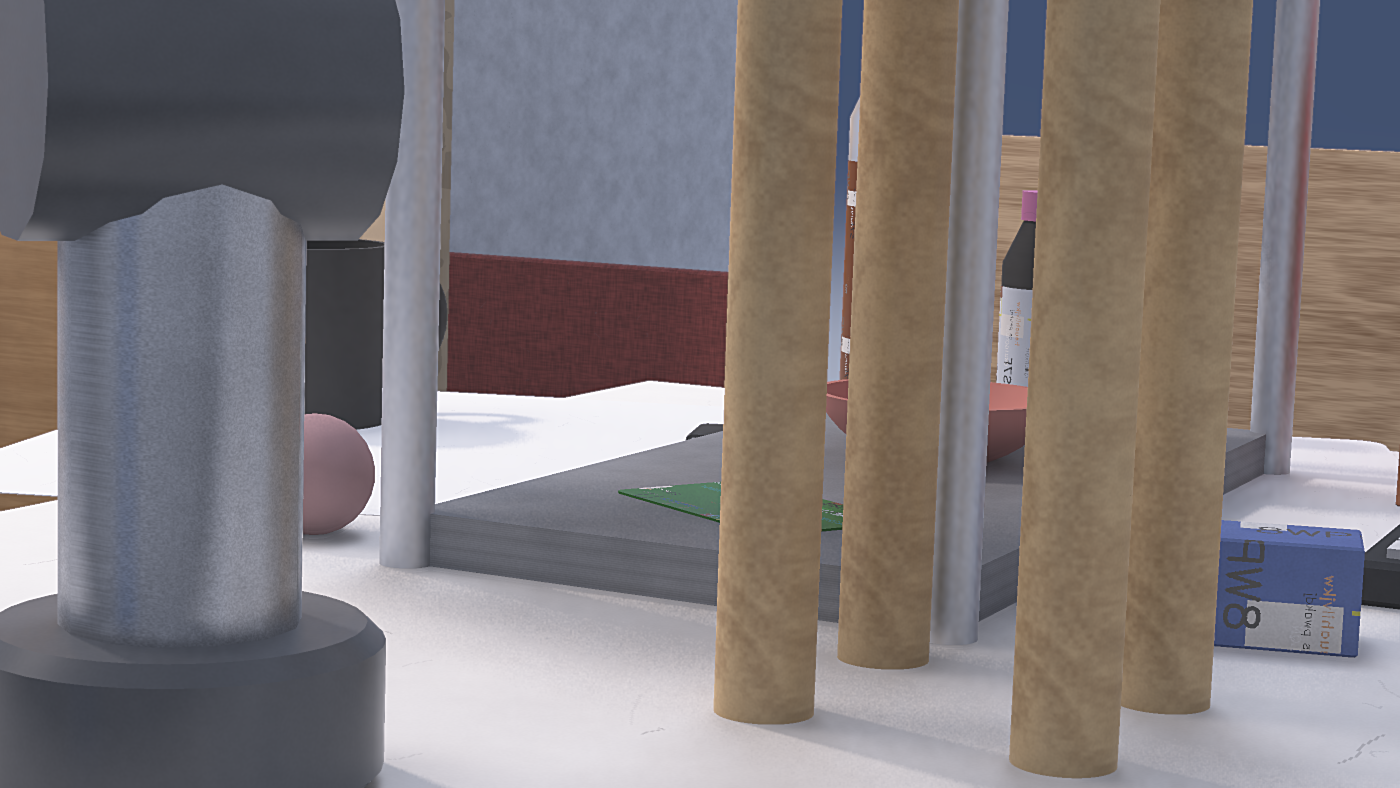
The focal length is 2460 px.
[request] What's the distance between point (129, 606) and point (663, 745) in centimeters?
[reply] 13.3 cm
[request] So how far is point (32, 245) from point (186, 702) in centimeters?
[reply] 247.7 cm
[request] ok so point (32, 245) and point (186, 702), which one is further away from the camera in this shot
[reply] point (32, 245)
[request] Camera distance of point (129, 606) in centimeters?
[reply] 50.0 cm
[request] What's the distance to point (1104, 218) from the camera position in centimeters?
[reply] 53.8 cm
